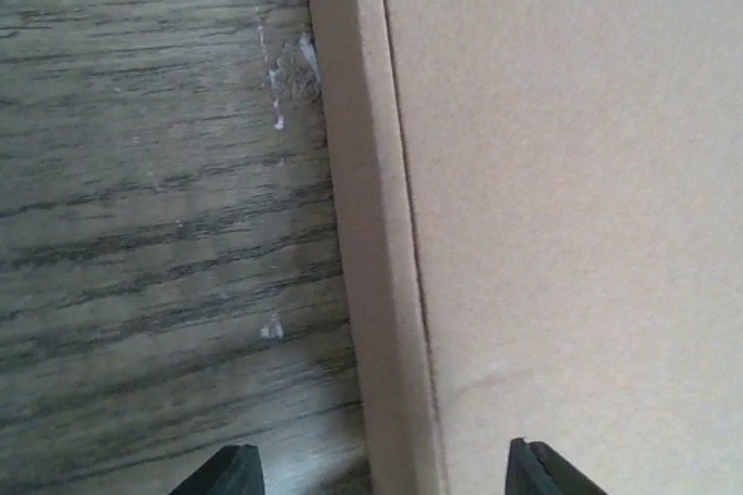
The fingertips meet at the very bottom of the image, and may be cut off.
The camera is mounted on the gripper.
Operator: how far are the fingertips from the box near x=589, y=107, in meters? A rough figure will do. Number only.
Robot: 0.09
